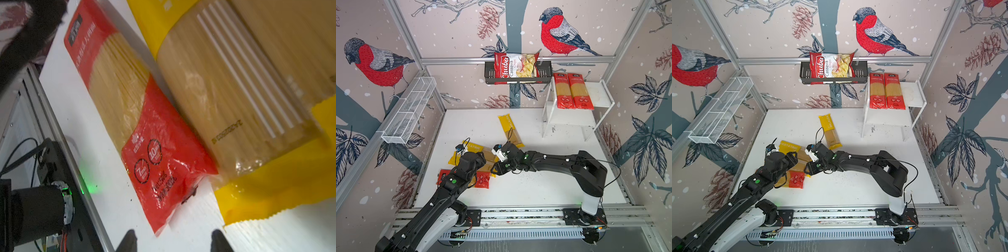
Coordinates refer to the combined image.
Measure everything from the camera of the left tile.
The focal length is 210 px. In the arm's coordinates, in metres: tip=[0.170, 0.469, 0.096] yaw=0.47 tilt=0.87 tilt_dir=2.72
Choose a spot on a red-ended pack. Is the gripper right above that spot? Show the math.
Red-ended pack: at (160, 157)
Going straight down, the gripper lands at: (226, 211)
Error right in the image ≈ -0.050 m
Error up in the image ≈ 0.036 m
Image right, in the arm's axes = (cos(yaw), sin(yaw)) = (cos(0.47), sin(0.47)) = (0.892, 0.453)
Image up, in the arm's axes = (-sin(yaw), cos(yaw)) = (-0.453, 0.892)
Move = error right × image right + error up × image up = -0.050 × (0.892, 0.453) + 0.036 × (-0.453, 0.892) = (-0.061, 0.009) m
Target = tip + move = (0.170, 0.469) + (-0.061, 0.009) = (0.109, 0.478) m
Distance to move = √((-0.061)² + 0.009²) = 0.062 m
Lined up (within 0.02 m)? 0.062 ≥ 0.02, so no
